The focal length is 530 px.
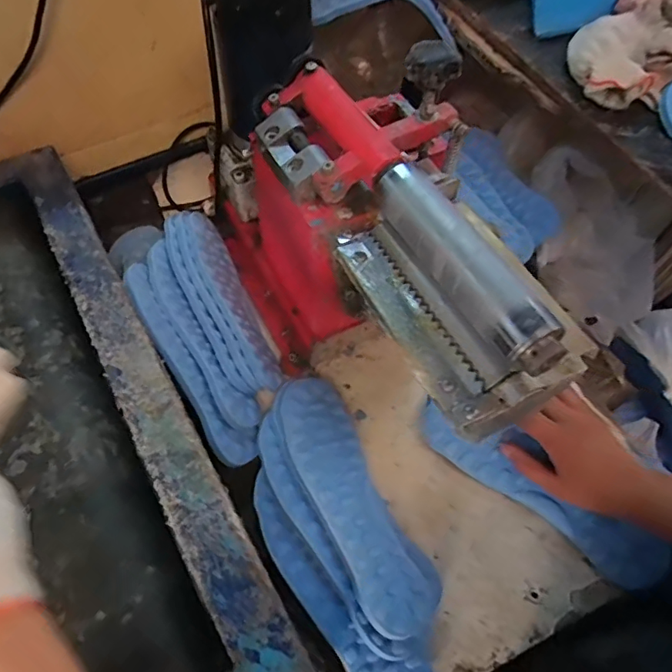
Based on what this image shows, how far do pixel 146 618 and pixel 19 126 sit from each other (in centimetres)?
53.8

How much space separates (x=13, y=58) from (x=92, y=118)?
0.111 metres

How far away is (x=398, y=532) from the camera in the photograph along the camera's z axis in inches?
18.60

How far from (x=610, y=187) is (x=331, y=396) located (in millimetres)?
420

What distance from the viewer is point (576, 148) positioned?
24.04 inches

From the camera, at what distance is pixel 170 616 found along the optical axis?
1.210 feet

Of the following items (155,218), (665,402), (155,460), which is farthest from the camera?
(665,402)

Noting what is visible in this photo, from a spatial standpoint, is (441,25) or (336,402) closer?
(336,402)

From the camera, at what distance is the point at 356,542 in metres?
0.442

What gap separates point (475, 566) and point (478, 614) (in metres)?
0.039

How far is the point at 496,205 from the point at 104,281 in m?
0.452

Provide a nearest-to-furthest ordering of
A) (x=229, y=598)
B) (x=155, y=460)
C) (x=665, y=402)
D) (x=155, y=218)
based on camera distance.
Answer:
(x=229, y=598) < (x=155, y=460) < (x=155, y=218) < (x=665, y=402)

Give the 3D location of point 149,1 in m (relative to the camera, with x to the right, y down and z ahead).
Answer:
(-0.195, -0.349, 0.549)

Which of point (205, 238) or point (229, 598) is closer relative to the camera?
point (229, 598)

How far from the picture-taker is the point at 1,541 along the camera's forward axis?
0.804 feet

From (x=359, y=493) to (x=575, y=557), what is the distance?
0.206m

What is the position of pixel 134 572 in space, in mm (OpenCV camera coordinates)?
(-145, 169, 375)

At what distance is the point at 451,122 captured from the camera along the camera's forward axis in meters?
0.415

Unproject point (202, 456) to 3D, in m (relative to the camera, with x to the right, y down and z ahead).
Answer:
(-0.103, 0.093, 0.406)

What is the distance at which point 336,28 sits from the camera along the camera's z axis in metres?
0.634

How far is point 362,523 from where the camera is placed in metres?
0.454

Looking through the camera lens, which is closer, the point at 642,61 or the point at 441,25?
the point at 642,61

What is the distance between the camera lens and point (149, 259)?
1.840ft
